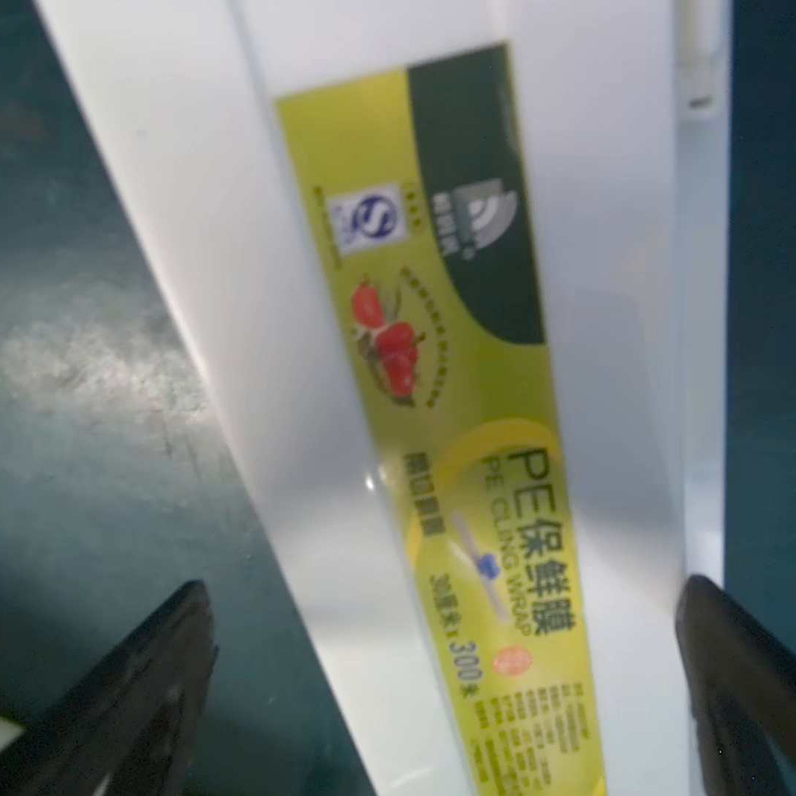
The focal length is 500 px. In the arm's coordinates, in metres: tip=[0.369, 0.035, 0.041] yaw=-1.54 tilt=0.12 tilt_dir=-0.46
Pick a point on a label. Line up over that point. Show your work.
Label: at (462, 378)
Going straight down, the gripper lands at: (434, 612)
Error right in the picture ≈ 0.004 m
Error up in the picture ≈ 0.048 m
Picture right, in the arm's axes = (cos(yaw), sin(yaw)) = (cos(-1.54), sin(-1.54)) = (0.031, -1.000)
Picture up, in the arm's axes = (-sin(yaw), cos(yaw)) = (1.000, 0.031)
Move = error right · picture right + error up · picture up = 0.004 · (0.031, -1.000) + 0.048 · (1.000, 0.031) = (0.048, -0.003) m
Target = tip + move = (0.369, 0.035) + (0.048, -0.003) = (0.417, 0.032) m
Length of the move = √(0.048² + (-0.003)²) = 0.048 m
Already lined up (within 0.02 m)? 0.048 ≥ 0.02, so no
